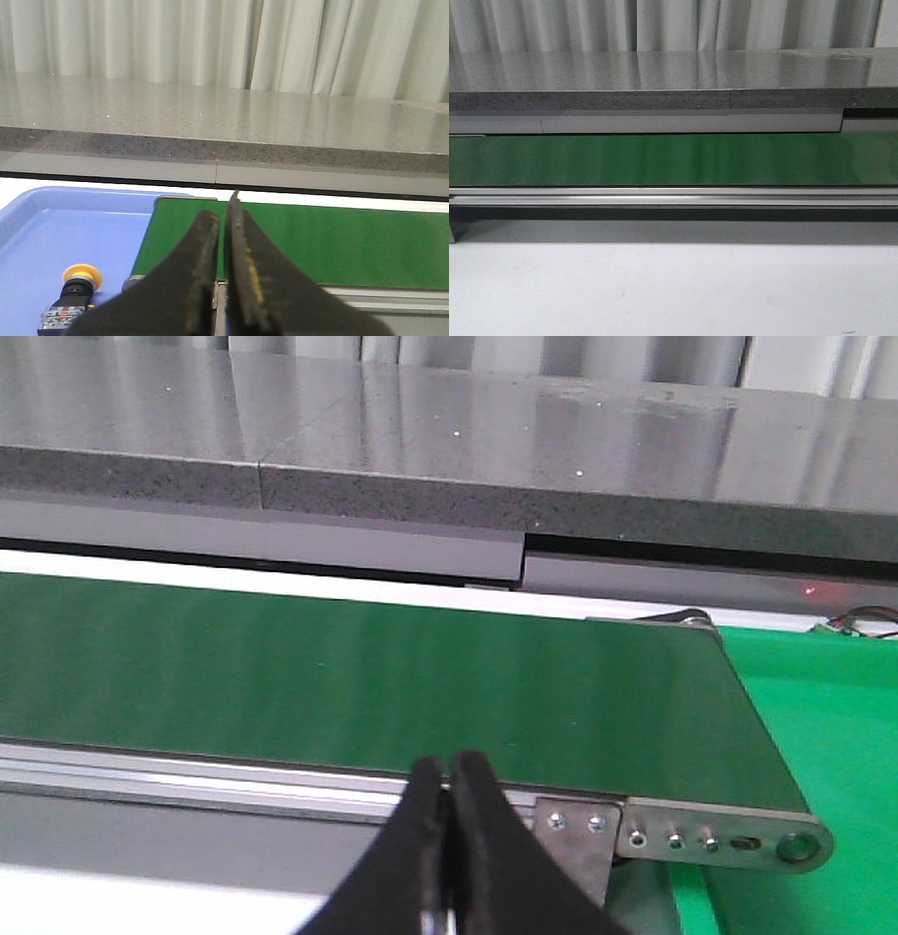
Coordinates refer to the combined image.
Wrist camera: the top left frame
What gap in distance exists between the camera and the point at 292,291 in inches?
2.69

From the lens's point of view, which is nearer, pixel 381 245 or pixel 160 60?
pixel 381 245

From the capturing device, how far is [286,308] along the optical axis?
6.3 cm

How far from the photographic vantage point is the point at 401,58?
112.4 centimetres

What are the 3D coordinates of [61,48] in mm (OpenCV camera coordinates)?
(-532, -340, 1128)

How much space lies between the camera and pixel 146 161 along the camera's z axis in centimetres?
62.5

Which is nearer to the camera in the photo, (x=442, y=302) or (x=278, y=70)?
(x=442, y=302)

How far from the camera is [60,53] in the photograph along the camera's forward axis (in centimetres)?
113.6

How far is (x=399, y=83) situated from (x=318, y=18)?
0.367 metres

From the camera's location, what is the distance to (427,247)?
0.374 metres

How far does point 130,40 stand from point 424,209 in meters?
0.944

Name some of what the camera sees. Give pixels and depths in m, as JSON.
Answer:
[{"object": "blue tray", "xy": [49, 226], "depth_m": 0.480}, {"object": "green belt", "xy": [337, 242], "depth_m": 0.377}, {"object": "button", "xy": [73, 293], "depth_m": 0.336}]

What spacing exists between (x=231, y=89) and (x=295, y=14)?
0.302 meters

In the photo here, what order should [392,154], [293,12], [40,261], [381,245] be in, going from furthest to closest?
[293,12], [392,154], [40,261], [381,245]

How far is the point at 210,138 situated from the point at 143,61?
640 mm

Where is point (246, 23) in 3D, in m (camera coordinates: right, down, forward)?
(0.066, -0.399, 1.066)

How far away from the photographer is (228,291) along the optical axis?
9.5cm

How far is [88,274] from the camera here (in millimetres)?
359
